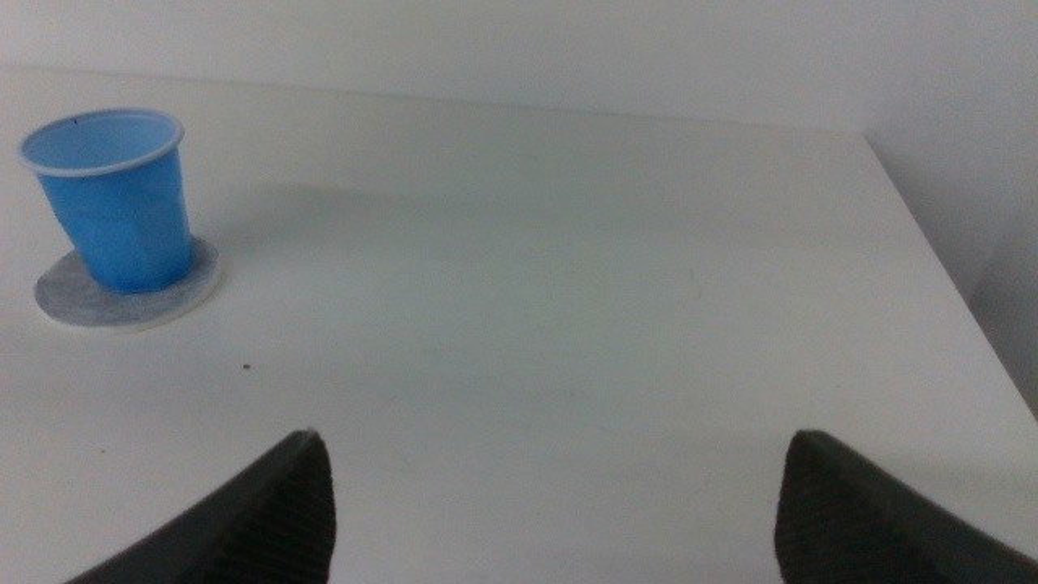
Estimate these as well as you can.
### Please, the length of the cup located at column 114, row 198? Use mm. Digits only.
90

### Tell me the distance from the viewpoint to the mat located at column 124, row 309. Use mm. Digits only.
369

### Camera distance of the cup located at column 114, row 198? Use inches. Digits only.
13.4

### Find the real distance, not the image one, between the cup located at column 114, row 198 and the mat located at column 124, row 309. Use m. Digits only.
0.060

